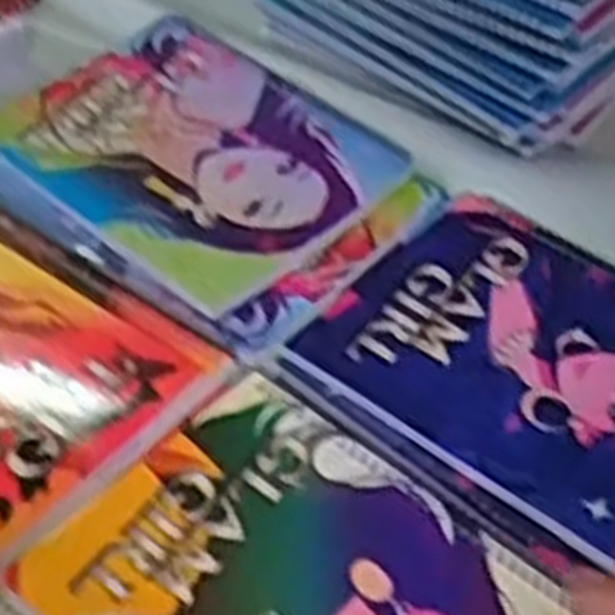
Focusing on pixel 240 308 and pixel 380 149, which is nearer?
pixel 240 308

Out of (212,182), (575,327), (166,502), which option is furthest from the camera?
(212,182)

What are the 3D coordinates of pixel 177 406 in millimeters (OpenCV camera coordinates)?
(-58, 44, 605)

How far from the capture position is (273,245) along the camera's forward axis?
665mm

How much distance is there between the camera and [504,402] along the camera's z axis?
598 mm

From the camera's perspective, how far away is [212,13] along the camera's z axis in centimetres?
81.7

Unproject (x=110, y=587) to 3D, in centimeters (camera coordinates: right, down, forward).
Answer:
(-7.8, 11.2, 54.1)

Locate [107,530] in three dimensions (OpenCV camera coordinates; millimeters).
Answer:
(-82, 92, 562)

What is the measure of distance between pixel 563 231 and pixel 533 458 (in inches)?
6.36

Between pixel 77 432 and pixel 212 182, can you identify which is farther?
pixel 212 182

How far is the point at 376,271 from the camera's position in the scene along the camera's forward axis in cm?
66.2

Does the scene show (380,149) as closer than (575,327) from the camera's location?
No

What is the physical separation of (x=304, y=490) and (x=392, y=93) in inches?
10.51

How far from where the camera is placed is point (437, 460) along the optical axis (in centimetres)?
58.0

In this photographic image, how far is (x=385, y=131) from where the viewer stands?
75.4cm

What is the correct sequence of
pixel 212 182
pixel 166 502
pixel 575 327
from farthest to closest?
pixel 212 182, pixel 575 327, pixel 166 502

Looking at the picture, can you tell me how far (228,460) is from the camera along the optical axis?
0.585 meters

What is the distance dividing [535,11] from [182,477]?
29.3cm

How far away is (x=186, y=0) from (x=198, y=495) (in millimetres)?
373

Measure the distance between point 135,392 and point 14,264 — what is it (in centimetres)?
10.5

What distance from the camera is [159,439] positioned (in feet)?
1.951

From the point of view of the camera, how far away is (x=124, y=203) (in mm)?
689

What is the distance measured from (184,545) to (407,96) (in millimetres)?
302
